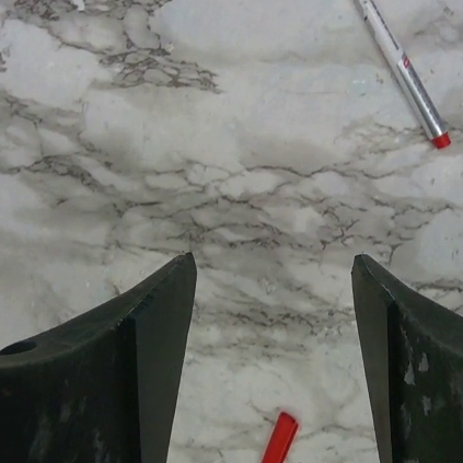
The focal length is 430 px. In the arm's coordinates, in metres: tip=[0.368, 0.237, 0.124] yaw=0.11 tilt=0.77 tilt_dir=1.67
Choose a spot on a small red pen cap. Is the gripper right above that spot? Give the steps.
Small red pen cap: pixel (287, 426)
Going straight down, the gripper lands at: (278, 224)
Offset right in the image ≈ 0.003 m
Offset up in the image ≈ -0.127 m
Image right, in the arm's axes = (cos(yaw), sin(yaw)) = (cos(0.11), sin(0.11)) = (0.994, 0.110)
Image up, in the arm's axes = (-sin(yaw), cos(yaw)) = (-0.110, 0.994)
Move = offset right × image right + offset up × image up = 0.003 × (0.994, 0.110) + (-0.127) × (-0.110, 0.994) = (0.017, -0.126) m
Goal = tip + move = (0.368, 0.237) + (0.017, -0.126) = (0.385, 0.111) m
Length of the move = √(0.017² + (-0.126)²) = 0.127 m
Lined up (within 0.02 m)? 0.127 ≥ 0.02, so no
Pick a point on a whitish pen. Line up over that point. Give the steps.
Whitish pen: pixel (432, 123)
Going straight down, the gripper lands at: (278, 224)
Offset right in the image ≈ 0.087 m
Offset up in the image ≈ 0.057 m
Image right, in the arm's axes = (cos(yaw), sin(yaw)) = (cos(0.11), sin(0.11)) = (0.994, 0.110)
Image up, in the arm's axes = (-sin(yaw), cos(yaw)) = (-0.110, 0.994)
Move = offset right × image right + offset up × image up = 0.087 × (0.994, 0.110) + 0.057 × (-0.110, 0.994) = (0.080, 0.066) m
Goal = tip + move = (0.368, 0.237) + (0.080, 0.066) = (0.448, 0.303) m
Length of the move = √(0.080² + 0.066²) = 0.104 m
Lined up before the move (within 0.02 m)? 0.104 ≥ 0.02, so no
